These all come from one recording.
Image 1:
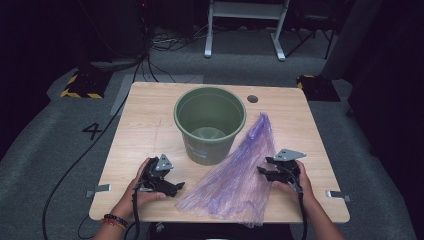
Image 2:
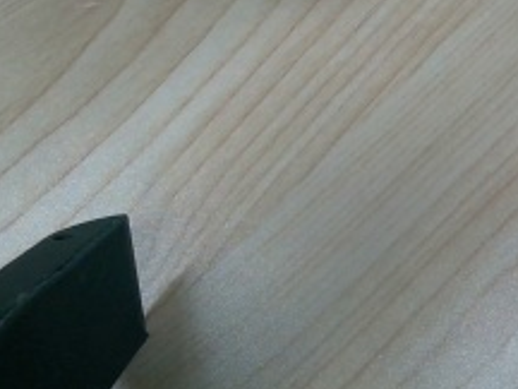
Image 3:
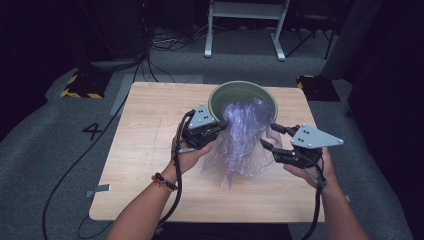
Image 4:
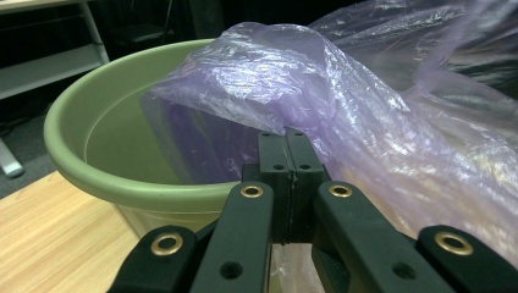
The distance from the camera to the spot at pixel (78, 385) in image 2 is 7.1 centimetres.
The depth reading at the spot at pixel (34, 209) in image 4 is 35.3 centimetres.
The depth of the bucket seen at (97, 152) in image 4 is 20.0 centimetres.
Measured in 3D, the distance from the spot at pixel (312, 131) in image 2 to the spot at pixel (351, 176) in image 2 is 1.4 centimetres.
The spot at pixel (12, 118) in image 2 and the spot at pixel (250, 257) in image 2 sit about 6.4 centimetres from each other.
